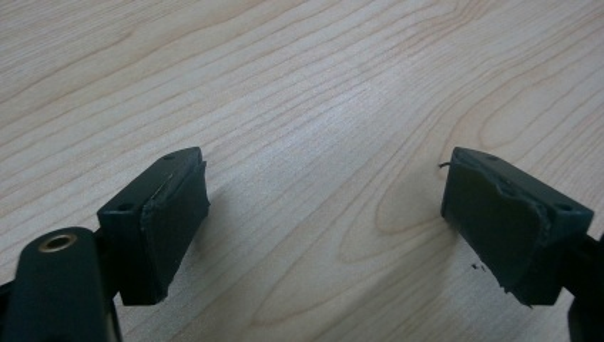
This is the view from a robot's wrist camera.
Of the pair the point at (446,317) and the point at (462,44), the one farther out is the point at (462,44).
The point at (312,89) appears at a camera distance of 0.12m.
From the lens, the point at (284,297) is about 0.10m away.
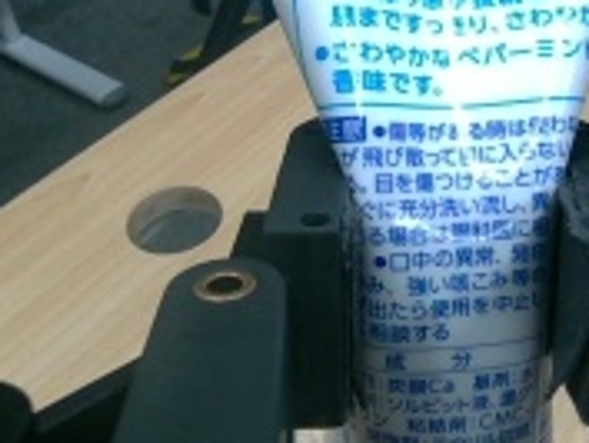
Of the pair the point at (71,228) and the point at (371,211), the one farther out is the point at (71,228).
The point at (11,434) appears at a camera distance of 0.06m.
From the lens, the point at (564,318) is about 0.09m away.
